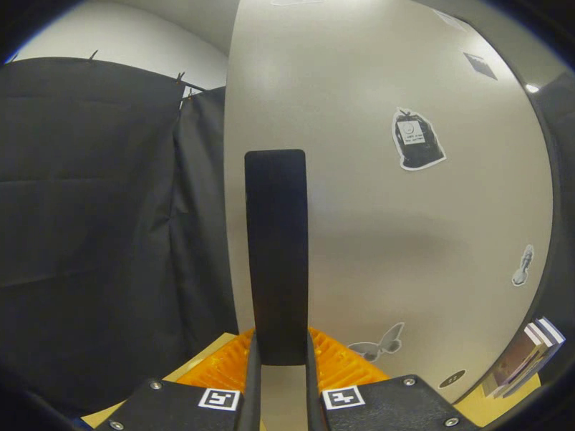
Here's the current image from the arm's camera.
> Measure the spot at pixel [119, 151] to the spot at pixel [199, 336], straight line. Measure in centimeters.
The real-world distance between the spot at pixel [119, 151] and the spot at pixel [199, 336] is approximately 98.0 cm.
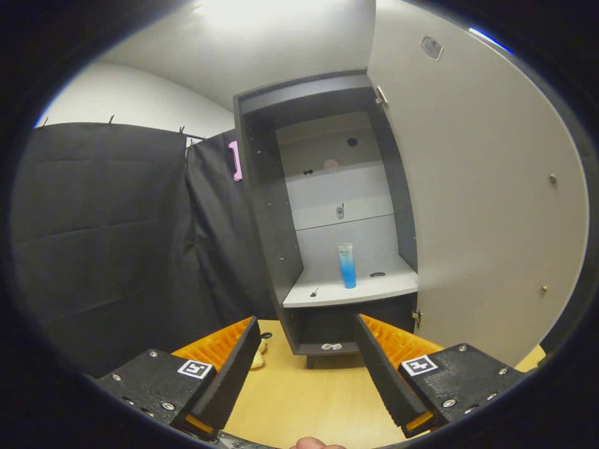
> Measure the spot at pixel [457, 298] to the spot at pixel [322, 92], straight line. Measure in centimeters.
The real-world distance between the spot at pixel [457, 298] and the spot at pixel [322, 92] is approximately 57.1 cm.
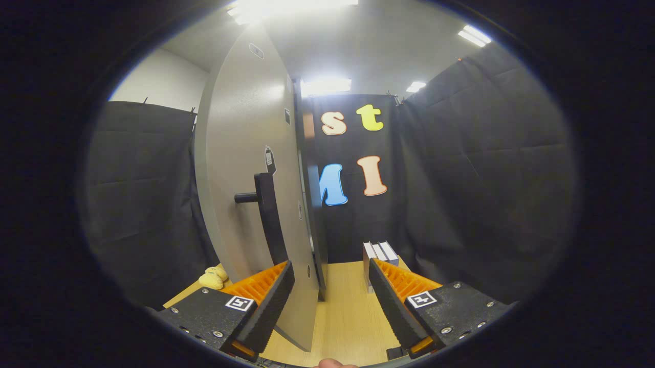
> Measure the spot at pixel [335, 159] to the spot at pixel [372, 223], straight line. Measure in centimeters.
The real-world distance between the spot at pixel [335, 159] and the spot at pixel [372, 223] is approximately 45.0 cm.
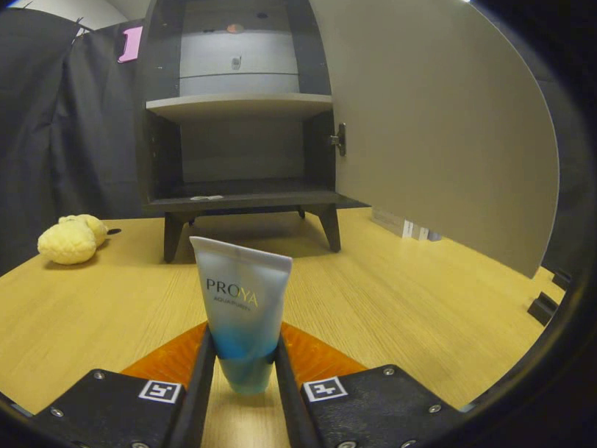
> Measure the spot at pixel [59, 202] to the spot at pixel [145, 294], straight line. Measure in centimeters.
The real-world distance between the spot at pixel [59, 202] and the spot at pixel [145, 294] is approximately 71.3 cm.
